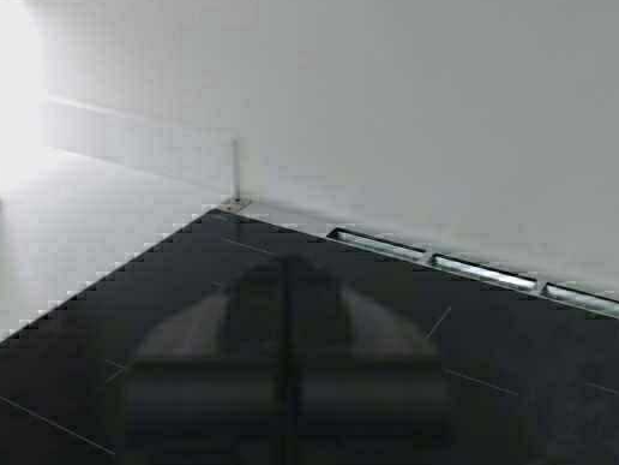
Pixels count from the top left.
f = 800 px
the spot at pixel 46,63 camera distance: 48.8 inches
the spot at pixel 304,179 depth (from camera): 43.0 inches
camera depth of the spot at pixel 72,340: 33.9 inches
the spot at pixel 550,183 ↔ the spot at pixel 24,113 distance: 33.5 inches
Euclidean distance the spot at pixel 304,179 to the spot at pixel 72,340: 15.4 inches
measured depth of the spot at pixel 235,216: 44.0 inches
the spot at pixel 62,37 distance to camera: 47.1 inches
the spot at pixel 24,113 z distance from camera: 51.6 inches
